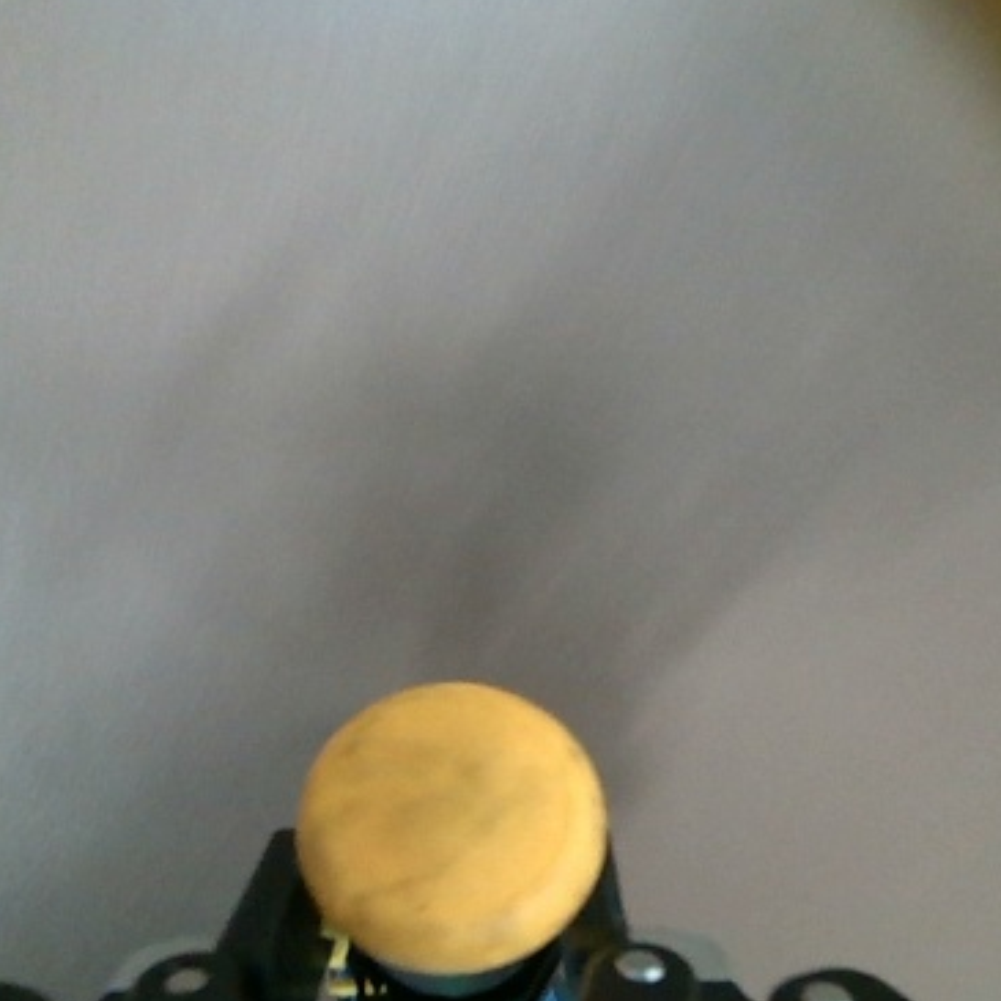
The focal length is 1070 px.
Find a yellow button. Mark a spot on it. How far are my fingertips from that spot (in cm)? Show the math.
Where the fingertips would meet: pixel (438, 881), depth ≈ 16.4 cm
Yellow button: pixel (451, 835), depth ≈ 12.0 cm
Forward = object depth - fingertip depth = 12.0 - 16.4 = -4.4 cm
Right of the fingertips ≈ 0.4 cm
Down from the fingertips ≈ -2.1 cm
Total distance = √(forward² + right² + down²) = √((-4.4)² + 0.4² + (-2.1)²) = 4.9 cm
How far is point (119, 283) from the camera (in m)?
0.180
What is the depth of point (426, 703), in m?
0.136
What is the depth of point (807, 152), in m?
0.188
